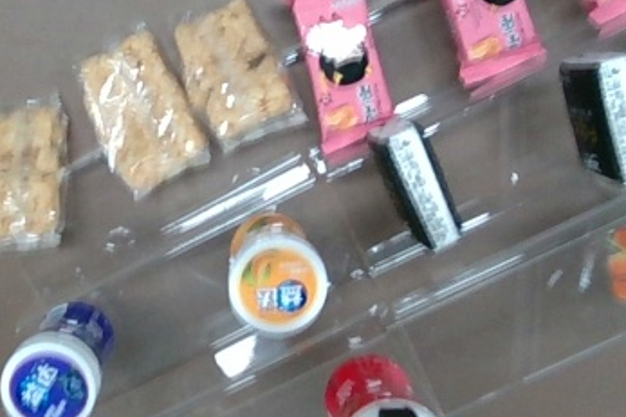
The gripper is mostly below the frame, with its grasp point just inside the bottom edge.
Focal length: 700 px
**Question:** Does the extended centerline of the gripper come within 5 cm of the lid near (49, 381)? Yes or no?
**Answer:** no

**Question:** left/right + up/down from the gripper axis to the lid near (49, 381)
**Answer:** left: 9.1 cm, then down: 9.3 cm

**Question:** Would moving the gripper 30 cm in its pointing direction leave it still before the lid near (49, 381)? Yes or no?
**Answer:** no

